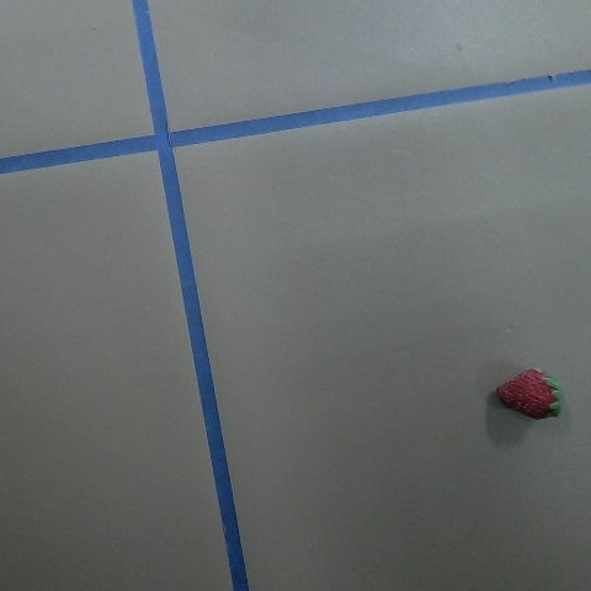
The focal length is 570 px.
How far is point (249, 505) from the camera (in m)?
0.368
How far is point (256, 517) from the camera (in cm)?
36.8
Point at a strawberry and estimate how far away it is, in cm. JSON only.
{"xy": [530, 392], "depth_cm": 35.5}
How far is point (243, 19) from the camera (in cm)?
37.5
